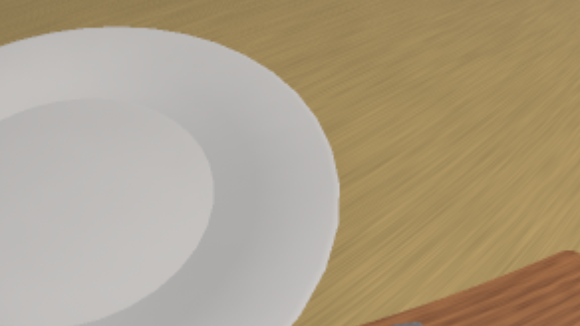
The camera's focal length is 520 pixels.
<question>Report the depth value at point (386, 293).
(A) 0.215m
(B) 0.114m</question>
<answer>(A)</answer>
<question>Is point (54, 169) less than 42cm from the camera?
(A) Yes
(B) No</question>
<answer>(A)</answer>
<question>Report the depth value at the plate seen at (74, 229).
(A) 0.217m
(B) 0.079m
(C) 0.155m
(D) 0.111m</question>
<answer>(A)</answer>
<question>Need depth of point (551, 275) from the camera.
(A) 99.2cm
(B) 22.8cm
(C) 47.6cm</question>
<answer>(B)</answer>
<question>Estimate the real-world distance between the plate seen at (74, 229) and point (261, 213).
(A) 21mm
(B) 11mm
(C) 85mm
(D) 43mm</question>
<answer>(C)</answer>
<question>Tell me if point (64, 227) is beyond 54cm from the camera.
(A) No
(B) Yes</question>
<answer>(A)</answer>
